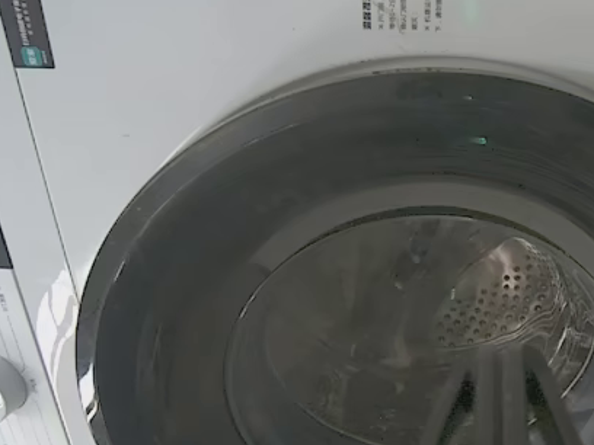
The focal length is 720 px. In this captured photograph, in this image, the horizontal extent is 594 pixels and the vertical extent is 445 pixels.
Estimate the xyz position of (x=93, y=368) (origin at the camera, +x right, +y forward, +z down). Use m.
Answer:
(-0.121, 0.479, 0.090)

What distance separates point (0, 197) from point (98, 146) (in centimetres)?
7.6

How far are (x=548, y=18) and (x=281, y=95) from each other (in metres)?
0.149

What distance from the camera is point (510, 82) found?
34.8cm

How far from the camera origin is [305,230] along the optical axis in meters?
0.430

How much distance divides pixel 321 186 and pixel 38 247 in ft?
0.659

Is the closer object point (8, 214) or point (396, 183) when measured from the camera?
point (396, 183)

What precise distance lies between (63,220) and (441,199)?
0.237m

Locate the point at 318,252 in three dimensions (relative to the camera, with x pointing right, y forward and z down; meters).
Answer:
(0.014, 0.472, 0.019)

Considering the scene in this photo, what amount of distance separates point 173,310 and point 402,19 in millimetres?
218

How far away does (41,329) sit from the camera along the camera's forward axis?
1.745ft

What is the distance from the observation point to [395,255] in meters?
0.487

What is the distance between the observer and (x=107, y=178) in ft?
1.539

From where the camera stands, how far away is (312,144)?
381mm

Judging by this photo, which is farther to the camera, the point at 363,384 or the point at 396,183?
the point at 363,384

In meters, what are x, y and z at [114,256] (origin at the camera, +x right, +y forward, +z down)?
(-0.099, 0.437, 0.019)

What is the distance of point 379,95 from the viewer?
363 millimetres

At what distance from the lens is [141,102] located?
1.452 ft

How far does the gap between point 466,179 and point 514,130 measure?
0.042 m

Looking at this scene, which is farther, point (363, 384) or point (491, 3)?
point (363, 384)

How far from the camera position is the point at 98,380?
0.482m
